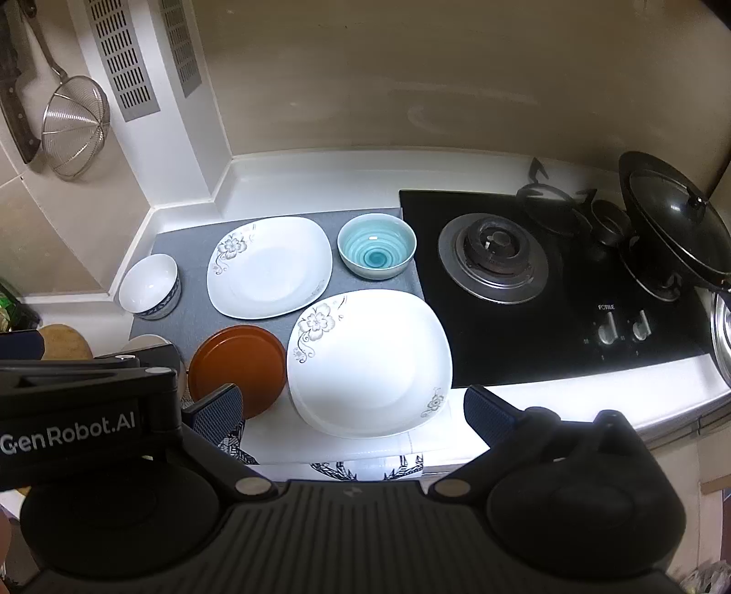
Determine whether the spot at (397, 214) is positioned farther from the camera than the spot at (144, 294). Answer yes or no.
yes
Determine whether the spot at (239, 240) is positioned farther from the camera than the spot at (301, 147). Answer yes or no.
no
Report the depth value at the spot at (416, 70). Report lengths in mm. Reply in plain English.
Depth: 519mm.
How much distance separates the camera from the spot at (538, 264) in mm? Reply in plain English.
Close to 543mm.
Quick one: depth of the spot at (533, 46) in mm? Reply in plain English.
About 440mm from the camera.
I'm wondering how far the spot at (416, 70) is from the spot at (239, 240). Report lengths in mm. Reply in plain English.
About 459mm.
